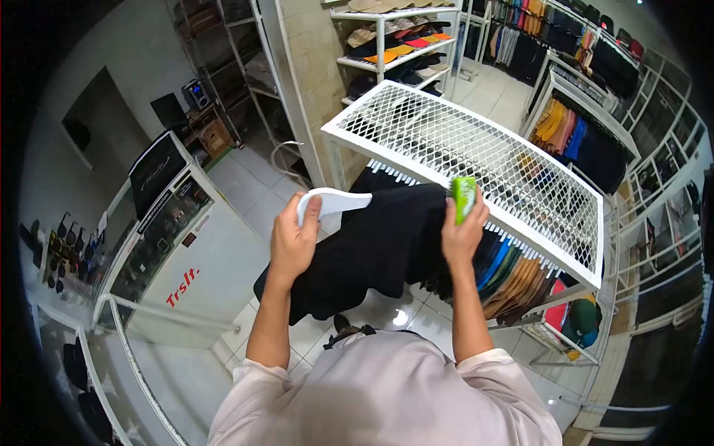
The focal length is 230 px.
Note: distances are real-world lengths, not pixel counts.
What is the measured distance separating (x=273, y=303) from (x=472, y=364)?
363 millimetres

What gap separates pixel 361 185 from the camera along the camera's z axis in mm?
832

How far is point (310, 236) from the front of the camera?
12.06 inches

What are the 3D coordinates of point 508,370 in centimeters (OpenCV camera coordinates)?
(24.4, 26.4, 28.5)

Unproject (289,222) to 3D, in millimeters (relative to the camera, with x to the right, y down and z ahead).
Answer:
(-113, 2, 307)

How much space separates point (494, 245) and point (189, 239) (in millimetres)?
1208

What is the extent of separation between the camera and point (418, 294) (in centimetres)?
148.0

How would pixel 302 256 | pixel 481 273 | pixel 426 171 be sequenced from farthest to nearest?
pixel 481 273 → pixel 426 171 → pixel 302 256

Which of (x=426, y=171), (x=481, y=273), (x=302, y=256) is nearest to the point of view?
(x=302, y=256)

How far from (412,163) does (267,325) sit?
1.631 feet

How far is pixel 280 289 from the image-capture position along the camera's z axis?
30.9cm

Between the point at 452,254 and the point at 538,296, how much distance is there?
0.574m

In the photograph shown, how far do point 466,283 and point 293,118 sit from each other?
43.09 inches

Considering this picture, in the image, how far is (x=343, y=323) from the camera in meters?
1.330

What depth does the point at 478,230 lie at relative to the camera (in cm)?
41.0

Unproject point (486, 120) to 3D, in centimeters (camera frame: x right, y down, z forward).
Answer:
(41.2, -35.7, 68.0)

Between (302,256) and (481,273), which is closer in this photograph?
(302,256)

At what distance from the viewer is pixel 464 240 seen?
0.405 m

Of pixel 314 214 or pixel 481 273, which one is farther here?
pixel 481 273

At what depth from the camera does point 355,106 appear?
71.3 cm

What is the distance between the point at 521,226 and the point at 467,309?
258mm

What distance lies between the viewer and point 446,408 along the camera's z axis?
18.5cm
